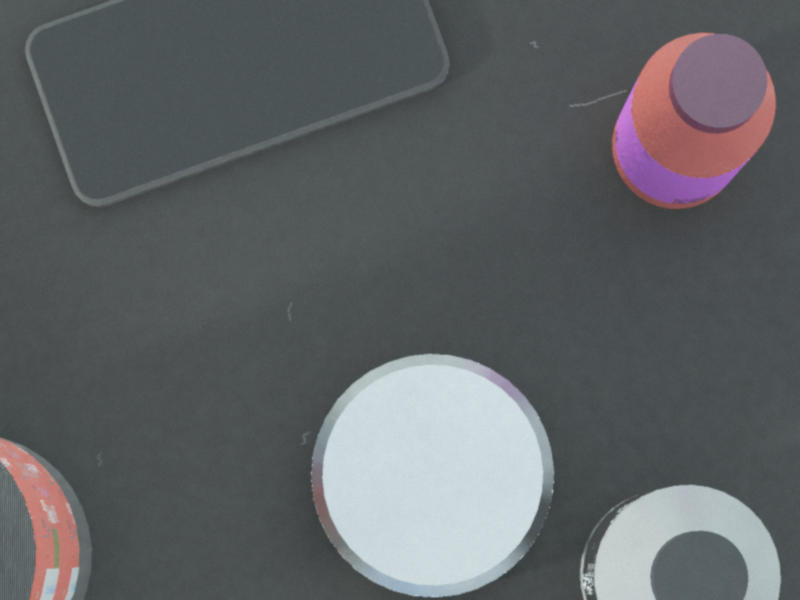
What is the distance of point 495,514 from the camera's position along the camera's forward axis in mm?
973

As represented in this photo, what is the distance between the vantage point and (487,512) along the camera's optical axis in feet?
3.19

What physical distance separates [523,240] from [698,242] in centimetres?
6.4

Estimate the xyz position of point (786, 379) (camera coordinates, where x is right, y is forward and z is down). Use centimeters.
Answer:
(14.0, 101.3, 2.9)

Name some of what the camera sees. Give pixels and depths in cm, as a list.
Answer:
- phone (218, 80): 101.4 cm
- bottle (693, 119): 87.9 cm

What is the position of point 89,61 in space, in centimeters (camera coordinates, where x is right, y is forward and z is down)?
(-11.3, 101.5, -8.7)

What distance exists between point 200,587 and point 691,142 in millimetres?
249

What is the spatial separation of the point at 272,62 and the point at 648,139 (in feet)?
0.53

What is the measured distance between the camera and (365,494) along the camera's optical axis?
97.4 cm

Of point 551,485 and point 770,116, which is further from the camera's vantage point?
point 551,485

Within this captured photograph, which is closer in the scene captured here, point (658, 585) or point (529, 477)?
point (658, 585)

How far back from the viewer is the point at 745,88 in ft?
2.89

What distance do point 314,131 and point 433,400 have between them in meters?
0.11

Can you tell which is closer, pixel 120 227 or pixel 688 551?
pixel 688 551

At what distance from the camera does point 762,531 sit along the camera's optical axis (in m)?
0.92

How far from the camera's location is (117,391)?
1012 mm

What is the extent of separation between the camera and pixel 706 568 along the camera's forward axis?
88.3 centimetres

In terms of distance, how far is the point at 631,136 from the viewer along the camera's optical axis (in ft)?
3.12
